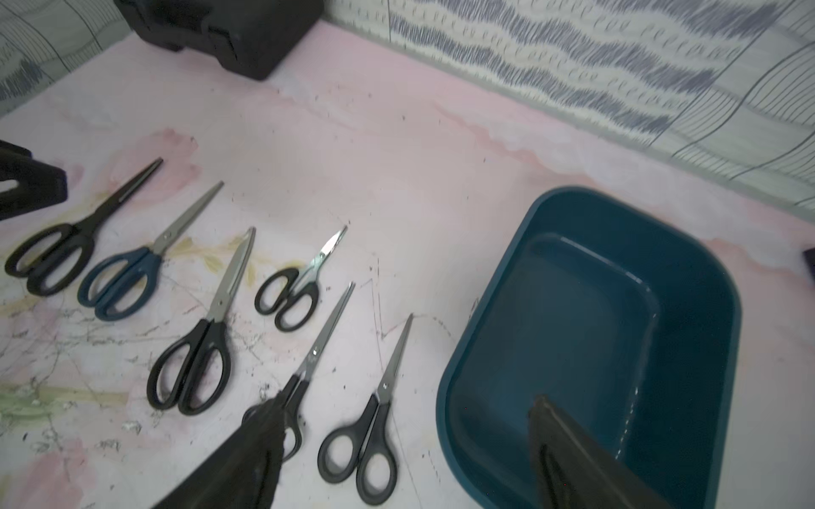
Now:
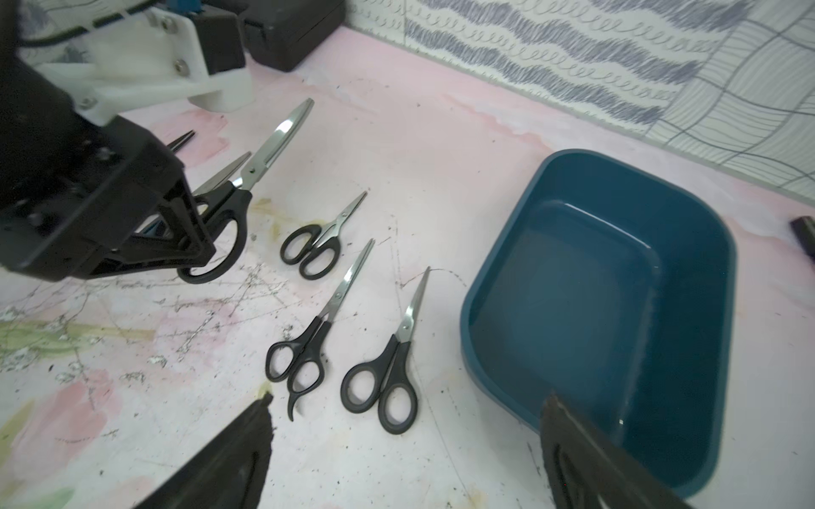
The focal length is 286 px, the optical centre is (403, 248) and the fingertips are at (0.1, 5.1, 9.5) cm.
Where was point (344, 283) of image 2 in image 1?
[322, 337]
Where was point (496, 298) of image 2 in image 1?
[479, 348]
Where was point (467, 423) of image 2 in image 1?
[448, 491]
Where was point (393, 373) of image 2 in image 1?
[372, 437]
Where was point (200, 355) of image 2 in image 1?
[175, 419]
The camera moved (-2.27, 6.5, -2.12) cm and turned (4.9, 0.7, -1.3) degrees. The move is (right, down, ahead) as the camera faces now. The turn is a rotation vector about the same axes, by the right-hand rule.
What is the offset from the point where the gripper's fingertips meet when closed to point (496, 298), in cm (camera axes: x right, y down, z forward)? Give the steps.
In image 1: (479, 348)
Lens distortion: small
Corrected for the turn = (479, 348) rotated by (-4.9, -0.7, 1.3) degrees = (475, 378)
Shift in y = 378 − 298 = 80 px
Pixels from centre = 378 − 248 = 130 px
Depth = (focal length × move down − pixels from centre × move ahead) / shift = (286 × 6.5 − 130 × (-2.12)) / 80 = (1859 − (-275.6)) / 80 = 2134.6 / 80 = 26.7 cm
Right of the camera ≈ 8.7 cm
Down from the camera ≈ 4.3 cm
Offset = (right, down, depth) − fingertips = (8.7, 4.3, 26.7) − (0.1, 5.1, 9.5) = (8.6, -0.8, 17.2) cm
Between the fingers? no
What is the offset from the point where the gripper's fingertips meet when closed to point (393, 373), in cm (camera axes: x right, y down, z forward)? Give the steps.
In image 1: (372, 437)
Lens distortion: small
Corrected for the turn = (372, 437) rotated by (-4.9, -0.7, 1.3) degrees = (362, 474)
Shift in y = 474 − 373 = 101 px
Pixels from centre = 474 − 248 = 226 px
Depth = (focal length × move down − pixels from centre × move ahead) / shift = (286 × 6.5 − 226 × (-2.12)) / 101 = (1859 − (-479.12)) / 101 = 2338.12 / 101 = 23.1 cm
Right of the camera ≈ -0.8 cm
Down from the camera ≈ 9.4 cm
Offset = (right, down, depth) − fingertips = (-0.8, 9.4, 23.1) − (0.1, 5.1, 9.5) = (-0.9, 4.3, 13.6) cm
Between the fingers? no
